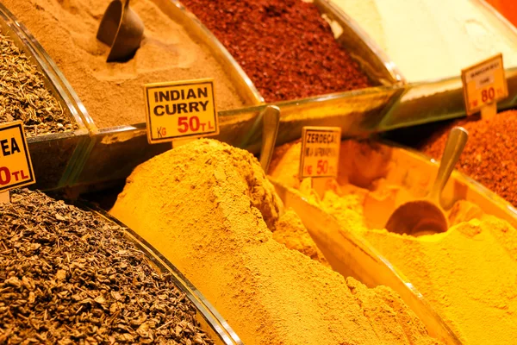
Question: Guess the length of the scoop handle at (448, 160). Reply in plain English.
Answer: I'd guess 12 centimeters.

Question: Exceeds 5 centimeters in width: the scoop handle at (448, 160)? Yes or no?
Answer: no

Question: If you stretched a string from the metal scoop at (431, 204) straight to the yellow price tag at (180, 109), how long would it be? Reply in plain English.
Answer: Best guess: 44 centimeters.

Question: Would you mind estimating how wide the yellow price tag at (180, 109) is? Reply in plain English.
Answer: Maybe 9 centimeters.

